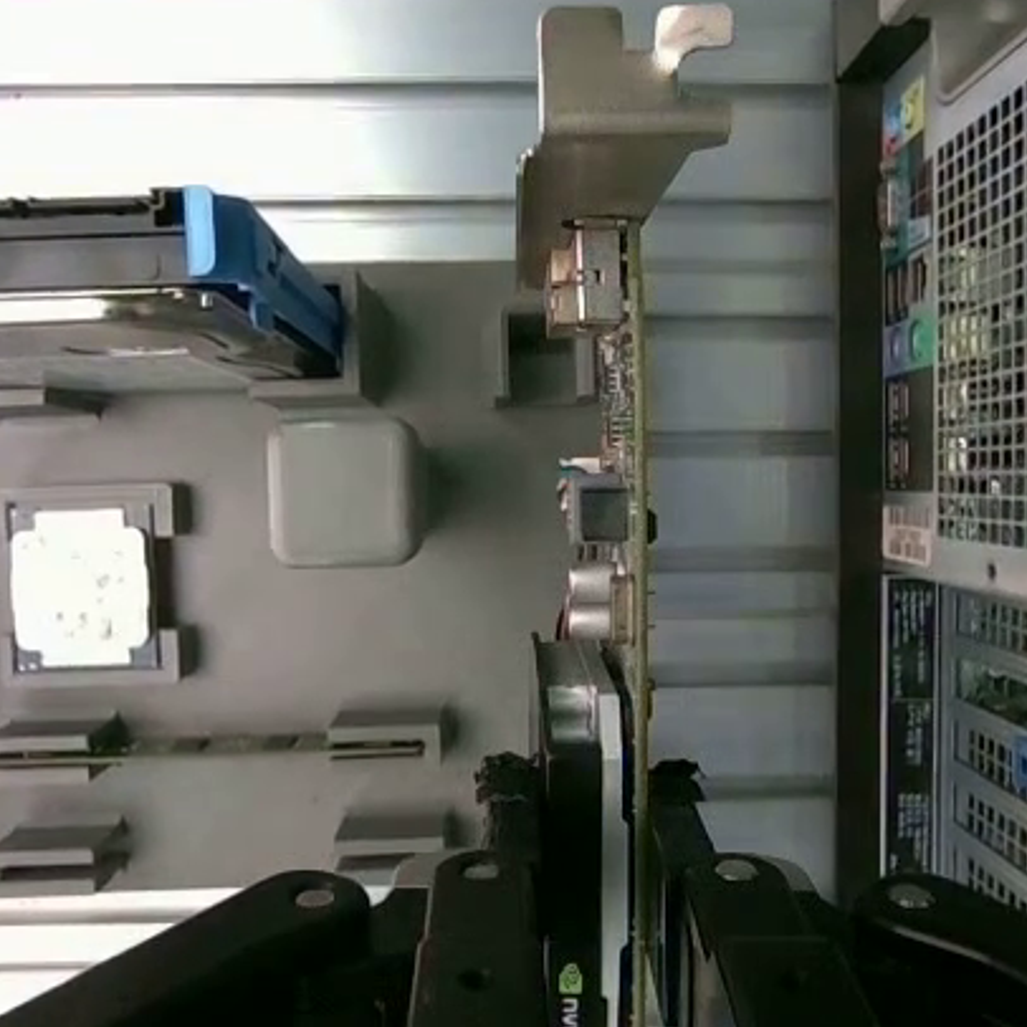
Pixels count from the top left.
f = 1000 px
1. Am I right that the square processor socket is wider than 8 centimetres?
No.
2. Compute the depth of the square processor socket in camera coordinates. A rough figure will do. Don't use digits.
Thirty-two centimetres.
